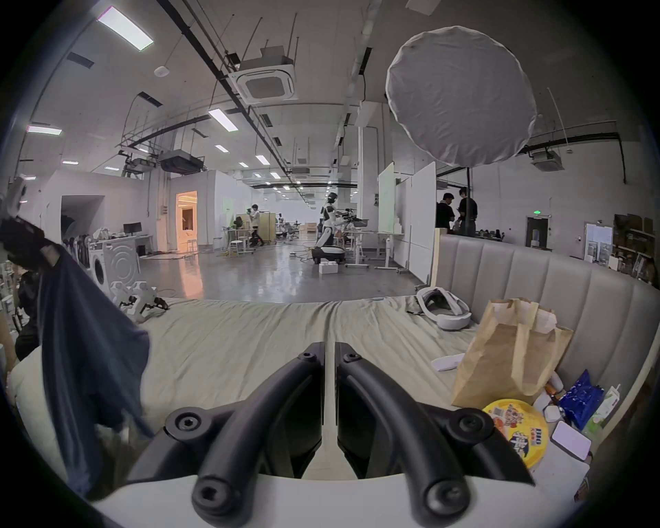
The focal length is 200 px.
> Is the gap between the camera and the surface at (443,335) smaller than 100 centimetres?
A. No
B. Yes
B
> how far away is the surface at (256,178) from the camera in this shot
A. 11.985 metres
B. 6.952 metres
B
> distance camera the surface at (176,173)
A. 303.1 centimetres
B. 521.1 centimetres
B
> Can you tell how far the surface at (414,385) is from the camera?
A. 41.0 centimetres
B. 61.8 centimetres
A
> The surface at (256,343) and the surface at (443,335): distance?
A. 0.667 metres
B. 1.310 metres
A
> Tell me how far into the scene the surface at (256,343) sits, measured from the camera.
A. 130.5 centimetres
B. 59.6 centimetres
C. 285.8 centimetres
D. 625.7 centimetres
B
